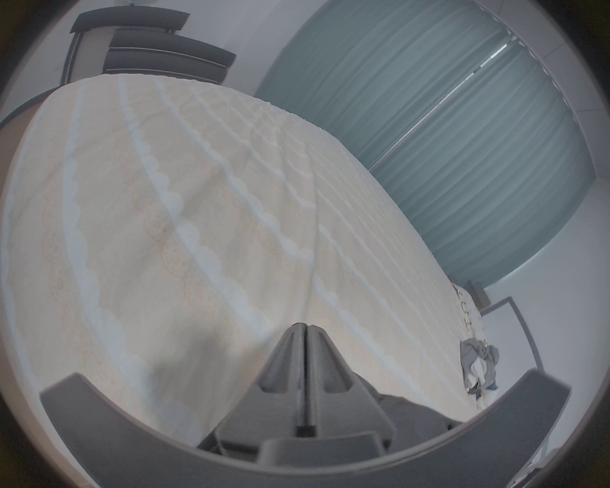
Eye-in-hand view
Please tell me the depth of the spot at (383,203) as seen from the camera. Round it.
The depth is 68 centimetres.
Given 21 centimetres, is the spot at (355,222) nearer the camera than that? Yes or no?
No.
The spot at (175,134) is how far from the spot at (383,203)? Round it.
Roughly 74 centimetres.
